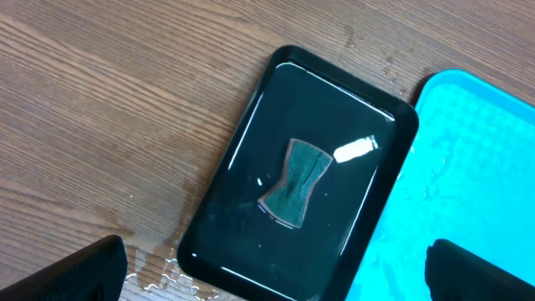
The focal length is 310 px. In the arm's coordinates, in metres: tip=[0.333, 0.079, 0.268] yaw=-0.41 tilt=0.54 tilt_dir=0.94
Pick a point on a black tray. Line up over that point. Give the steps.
Black tray: pixel (247, 208)
Going straight down, the gripper lands at: (245, 188)
Error right in the image ≈ 0.004 m
Error up in the image ≈ -0.023 m
Image right, in the arm's axes = (cos(yaw), sin(yaw)) = (cos(-0.41), sin(-0.41)) = (0.917, -0.399)
Image up, in the arm's axes = (-sin(yaw), cos(yaw)) = (0.399, 0.917)
Move = error right × image right + error up × image up = 0.004 × (0.917, -0.399) + (-0.023) × (0.399, 0.917) = (-0.006, -0.023) m
Goal = tip + move = (0.333, 0.079) + (-0.006, -0.023) = (0.327, 0.056) m
Distance to move = √((-0.006)² + (-0.023)²) = 0.024 m
Lined up already (within 0.02 m)? 0.024 ≥ 0.02, so no
